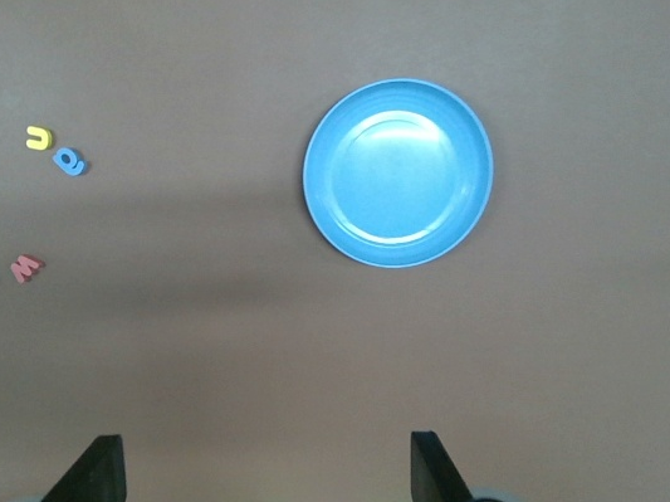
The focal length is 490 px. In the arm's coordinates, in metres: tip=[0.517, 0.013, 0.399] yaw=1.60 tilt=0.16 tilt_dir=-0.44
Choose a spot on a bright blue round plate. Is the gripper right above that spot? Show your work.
Bright blue round plate: pixel (400, 160)
Spot straight below the gripper: (313, 223)
Offset right in the image ≈ 0.094 m
Offset up in the image ≈ 0.069 m
Image right, in the arm's axes = (cos(yaw), sin(yaw)) = (cos(1.60), sin(1.60)) = (-0.029, 1.000)
Image up, in the arm's axes = (-sin(yaw), cos(yaw)) = (-1.000, -0.029)
Move = offset right * image right + offset up * image up = 0.094 * (-0.029, 1.000) + 0.069 * (-1.000, -0.029) = (-0.072, 0.092) m
New position = tip + move = (0.517, 0.013) + (-0.072, 0.092) = (0.445, 0.105) m
Length of the move = sqrt((-0.072)^2 + 0.092^2) = 0.117 m
Lined up (within 0.02 m)? 0.117 >= 0.02, so no
